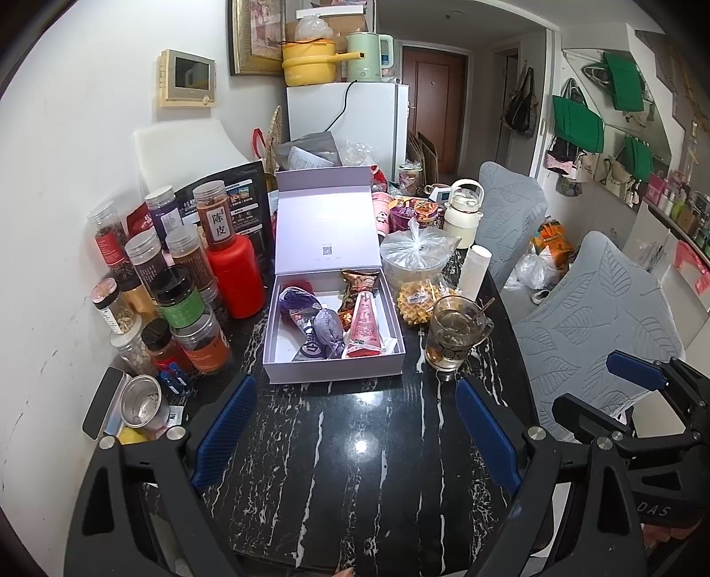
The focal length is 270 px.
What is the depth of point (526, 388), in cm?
40.7
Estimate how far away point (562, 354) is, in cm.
52.7
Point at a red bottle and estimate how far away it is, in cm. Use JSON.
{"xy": [235, 278], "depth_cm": 47.2}
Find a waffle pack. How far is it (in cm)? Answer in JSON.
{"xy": [417, 302], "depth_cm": 51.0}
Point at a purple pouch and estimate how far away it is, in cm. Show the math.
Position in the image: (326, 331)
Opposite edges: (317, 338), (343, 328)
Span in pixels = sqrt((343 - 317)^2 + (338 - 328)^2) = 28 px
True span: about 4.6 cm
Depth = focal length * true span / span in pixels = 270 * 4.6 / 28 = 44.4 cm
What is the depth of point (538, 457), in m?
0.06
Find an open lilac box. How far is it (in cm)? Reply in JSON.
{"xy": [333, 371], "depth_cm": 41.7}
